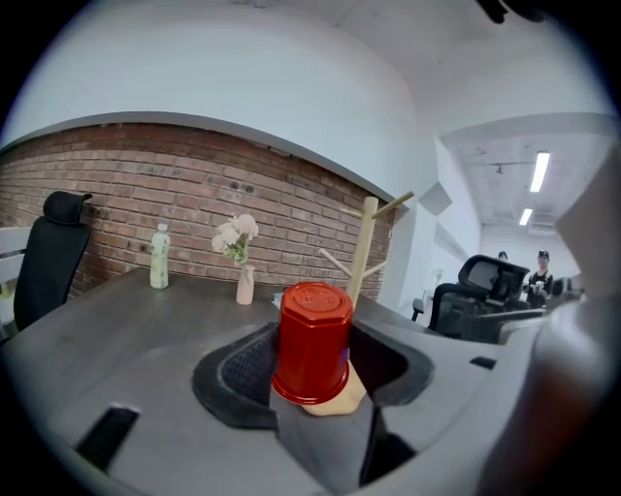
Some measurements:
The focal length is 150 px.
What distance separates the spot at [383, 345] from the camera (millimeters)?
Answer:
71 mm
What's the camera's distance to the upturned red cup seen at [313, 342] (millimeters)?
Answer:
91 mm
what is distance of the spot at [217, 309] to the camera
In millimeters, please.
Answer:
386 mm
